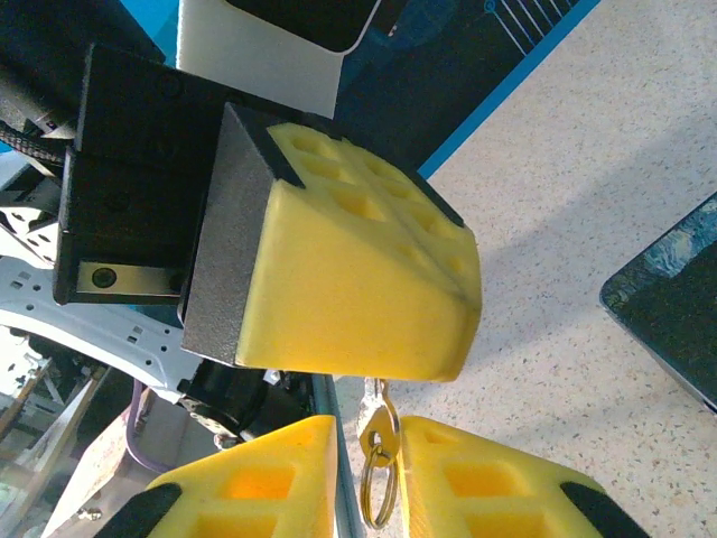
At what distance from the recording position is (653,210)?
0.337 m

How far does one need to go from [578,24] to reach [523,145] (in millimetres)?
233

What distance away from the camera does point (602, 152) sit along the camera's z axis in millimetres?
418

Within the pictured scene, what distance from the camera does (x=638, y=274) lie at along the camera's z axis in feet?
0.756

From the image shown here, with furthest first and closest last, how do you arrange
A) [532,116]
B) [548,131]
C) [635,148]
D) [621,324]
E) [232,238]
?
1. [532,116]
2. [548,131]
3. [635,148]
4. [621,324]
5. [232,238]

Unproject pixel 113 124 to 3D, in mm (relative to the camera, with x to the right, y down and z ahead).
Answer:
(-56, -34, 99)

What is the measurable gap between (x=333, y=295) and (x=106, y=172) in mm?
70

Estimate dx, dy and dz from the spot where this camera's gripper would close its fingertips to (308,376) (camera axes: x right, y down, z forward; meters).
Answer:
(-0.065, 0.093, 0.453)

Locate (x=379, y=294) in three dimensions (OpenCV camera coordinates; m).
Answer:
(0.003, 0.003, 0.071)

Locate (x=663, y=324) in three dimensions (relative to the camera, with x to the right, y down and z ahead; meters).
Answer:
(0.143, 0.024, 0.205)

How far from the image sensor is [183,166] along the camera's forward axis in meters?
0.110

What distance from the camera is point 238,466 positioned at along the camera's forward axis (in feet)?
0.234

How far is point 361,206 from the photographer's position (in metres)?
0.084

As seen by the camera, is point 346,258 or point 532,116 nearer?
point 346,258

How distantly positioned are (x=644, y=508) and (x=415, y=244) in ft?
0.815

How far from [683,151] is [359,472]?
0.389 meters

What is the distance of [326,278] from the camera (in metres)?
0.072

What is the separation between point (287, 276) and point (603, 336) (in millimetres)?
301

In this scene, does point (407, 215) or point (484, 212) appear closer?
point (407, 215)

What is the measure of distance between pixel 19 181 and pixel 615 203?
42.3 centimetres

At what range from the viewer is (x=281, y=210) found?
0.071m

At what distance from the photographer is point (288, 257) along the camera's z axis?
72 millimetres

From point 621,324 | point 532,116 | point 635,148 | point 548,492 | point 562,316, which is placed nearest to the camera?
point 548,492

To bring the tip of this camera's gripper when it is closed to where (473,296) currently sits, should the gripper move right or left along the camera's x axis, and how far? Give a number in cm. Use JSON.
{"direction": "right", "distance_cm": 1.7}

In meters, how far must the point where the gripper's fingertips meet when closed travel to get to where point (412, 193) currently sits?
0.056

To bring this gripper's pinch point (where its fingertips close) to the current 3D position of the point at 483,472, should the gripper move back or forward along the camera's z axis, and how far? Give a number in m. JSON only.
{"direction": "back", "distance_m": 0.021}
